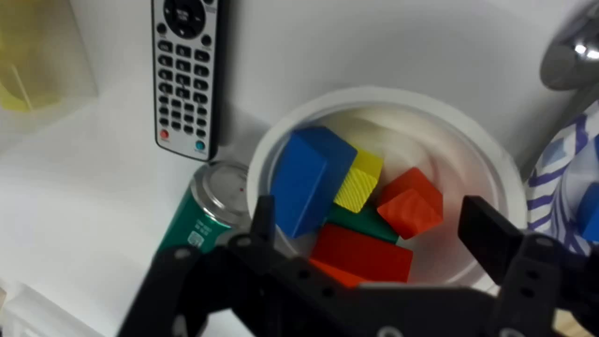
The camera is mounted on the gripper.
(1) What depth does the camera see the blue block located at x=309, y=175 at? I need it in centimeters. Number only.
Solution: 17.7
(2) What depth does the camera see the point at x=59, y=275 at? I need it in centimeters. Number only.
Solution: 43.5
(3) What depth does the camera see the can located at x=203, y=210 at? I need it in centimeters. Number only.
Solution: 22.4
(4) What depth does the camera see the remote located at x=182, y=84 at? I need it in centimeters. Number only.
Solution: 23.1
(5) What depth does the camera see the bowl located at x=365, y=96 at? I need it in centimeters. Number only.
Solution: 17.7
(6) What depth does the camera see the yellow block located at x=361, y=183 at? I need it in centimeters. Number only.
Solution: 20.6
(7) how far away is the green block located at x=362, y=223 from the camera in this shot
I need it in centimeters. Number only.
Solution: 21.7
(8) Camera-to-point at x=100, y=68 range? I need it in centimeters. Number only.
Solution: 27.3
